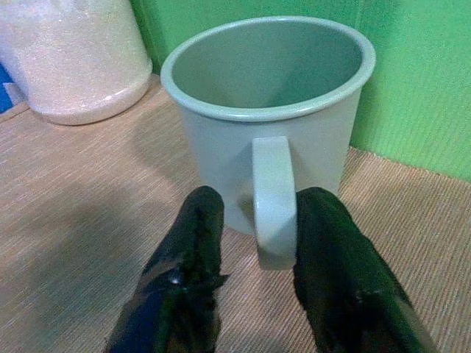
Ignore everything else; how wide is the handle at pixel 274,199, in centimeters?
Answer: Just about 1.2 cm.
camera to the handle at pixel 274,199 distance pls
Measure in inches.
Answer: I'd estimate 3.4 in.
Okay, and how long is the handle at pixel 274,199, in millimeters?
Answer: My estimate is 46 mm.
